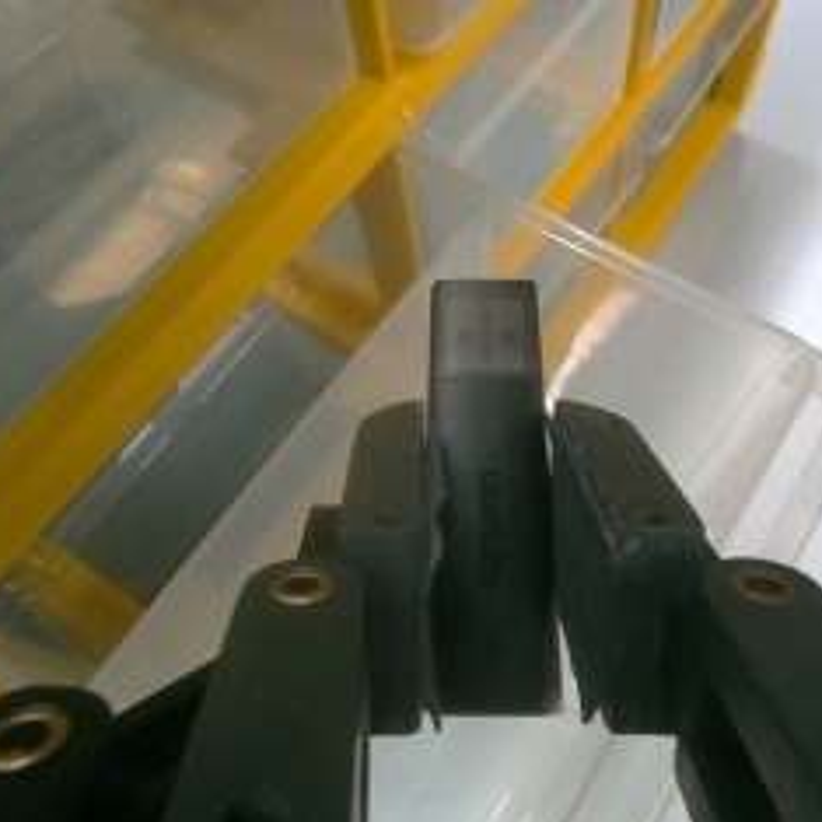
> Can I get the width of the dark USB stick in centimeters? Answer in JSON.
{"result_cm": 1.2}
